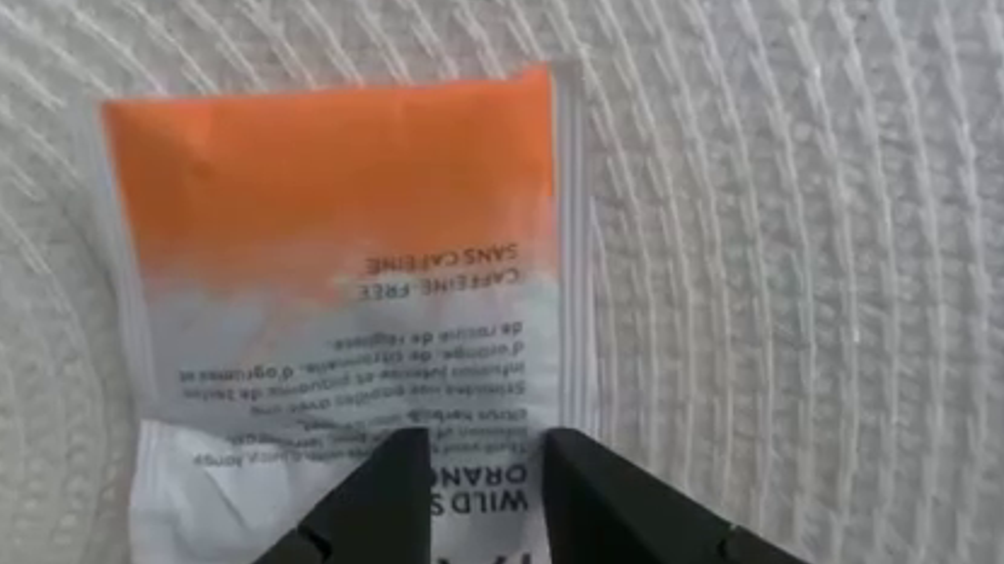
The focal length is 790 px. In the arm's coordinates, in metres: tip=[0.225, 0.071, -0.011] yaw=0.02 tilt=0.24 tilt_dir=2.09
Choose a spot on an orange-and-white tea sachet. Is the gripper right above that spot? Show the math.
Orange-and-white tea sachet: pixel (342, 301)
Spot straight below the gripper: (503, 450)
Gap right in the image ≈ -0.023 m
Gap up in the image ≈ 0.021 m
Image right, in the arm's axes = (cos(yaw), sin(yaw)) = (cos(0.02), sin(0.02)) = (1.000, 0.020)
Image up, in the arm's axes = (-sin(yaw), cos(yaw)) = (-0.020, 1.000)
Move = gap right · image right + gap up · image up = -0.023 · (1.000, 0.020) + 0.021 · (-0.020, 1.000) = (-0.023, 0.021) m
New position = tip + move = (0.225, 0.071) + (-0.023, 0.021) = (0.202, 0.092) m
Length of the move = √((-0.023)² + 0.021²) = 0.031 m
Lined up (within 0.02 m)? 0.031 ≥ 0.02, so no
